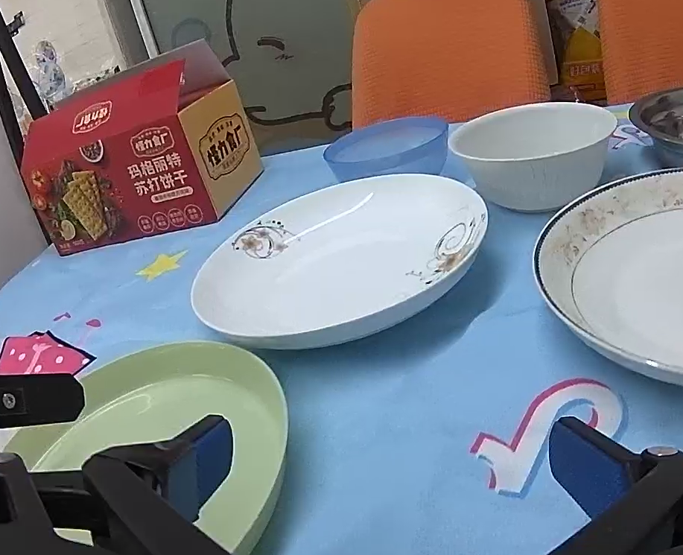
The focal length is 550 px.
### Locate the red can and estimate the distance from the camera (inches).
I don't see a red can.

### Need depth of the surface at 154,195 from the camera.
Approx. 19.5 inches

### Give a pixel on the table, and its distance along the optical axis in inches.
395,431, 8.6 inches

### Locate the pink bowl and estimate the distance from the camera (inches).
I can't find the pink bowl in this picture.

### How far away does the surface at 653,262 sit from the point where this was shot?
Approx. 9.9 inches

